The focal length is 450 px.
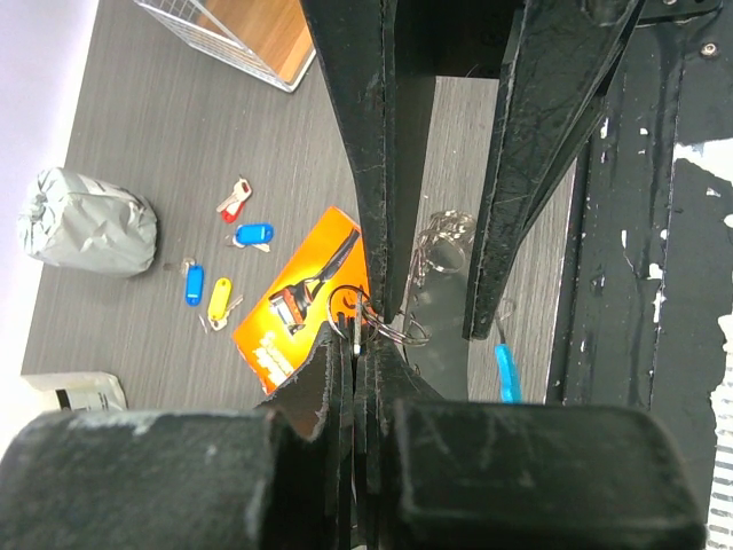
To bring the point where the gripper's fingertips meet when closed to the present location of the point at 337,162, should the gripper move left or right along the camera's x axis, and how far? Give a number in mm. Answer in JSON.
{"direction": "left", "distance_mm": 28}

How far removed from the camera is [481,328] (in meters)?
0.12

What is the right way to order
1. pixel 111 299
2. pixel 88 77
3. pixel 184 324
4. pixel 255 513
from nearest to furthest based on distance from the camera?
pixel 255 513
pixel 184 324
pixel 111 299
pixel 88 77

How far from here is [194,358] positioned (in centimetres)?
51.6

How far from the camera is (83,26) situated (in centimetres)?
67.9

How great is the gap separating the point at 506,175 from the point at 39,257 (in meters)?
0.53

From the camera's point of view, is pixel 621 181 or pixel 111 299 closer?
pixel 621 181

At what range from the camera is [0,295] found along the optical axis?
63.0 cm

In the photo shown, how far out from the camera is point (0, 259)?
2.051 feet

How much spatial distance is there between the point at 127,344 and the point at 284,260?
0.25m

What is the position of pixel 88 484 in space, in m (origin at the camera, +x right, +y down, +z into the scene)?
(-0.019, 0.014, 0.031)

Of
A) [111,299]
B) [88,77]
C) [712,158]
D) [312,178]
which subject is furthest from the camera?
[88,77]

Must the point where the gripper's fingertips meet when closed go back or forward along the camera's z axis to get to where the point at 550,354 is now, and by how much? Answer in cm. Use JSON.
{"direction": "forward", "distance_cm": 21.8}

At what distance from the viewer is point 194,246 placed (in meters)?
0.54

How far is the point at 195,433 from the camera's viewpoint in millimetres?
33

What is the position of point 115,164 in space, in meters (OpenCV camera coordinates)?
(-0.349, -0.156, 0.616)

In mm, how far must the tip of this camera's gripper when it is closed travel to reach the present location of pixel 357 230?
284

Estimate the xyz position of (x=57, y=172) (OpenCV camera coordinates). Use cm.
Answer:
(-33.6, -11.4, 48.2)

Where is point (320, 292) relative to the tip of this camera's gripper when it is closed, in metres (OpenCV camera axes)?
(-0.042, -0.003, 0.285)

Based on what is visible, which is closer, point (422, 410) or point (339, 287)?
point (422, 410)

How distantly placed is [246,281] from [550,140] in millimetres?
447

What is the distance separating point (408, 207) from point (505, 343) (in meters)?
0.29

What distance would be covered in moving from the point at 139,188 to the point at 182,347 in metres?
0.23

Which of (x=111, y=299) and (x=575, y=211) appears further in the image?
(x=111, y=299)

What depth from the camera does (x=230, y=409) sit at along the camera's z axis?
0.49 metres

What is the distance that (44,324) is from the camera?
2.085 ft

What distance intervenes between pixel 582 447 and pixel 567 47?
0.07m
